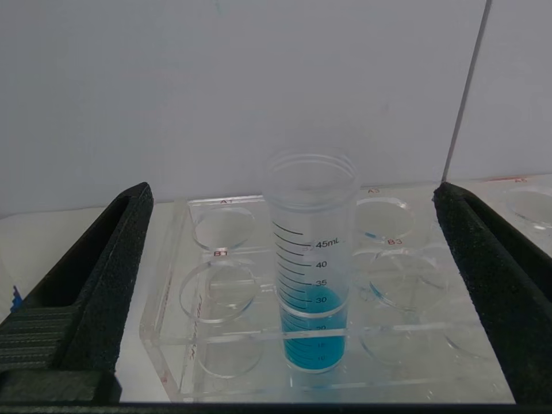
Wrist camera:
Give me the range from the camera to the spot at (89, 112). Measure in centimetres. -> 27 centimeters
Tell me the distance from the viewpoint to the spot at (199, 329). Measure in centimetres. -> 22 centimeters
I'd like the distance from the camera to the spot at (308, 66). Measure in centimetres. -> 25 centimeters
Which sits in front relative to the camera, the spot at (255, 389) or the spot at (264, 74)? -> the spot at (255, 389)
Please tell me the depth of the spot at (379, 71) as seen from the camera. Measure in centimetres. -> 26 centimeters
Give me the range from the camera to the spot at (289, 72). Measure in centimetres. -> 26 centimeters
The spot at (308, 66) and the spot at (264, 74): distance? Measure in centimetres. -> 3 centimeters
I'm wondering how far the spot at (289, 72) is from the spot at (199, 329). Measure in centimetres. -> 18 centimeters
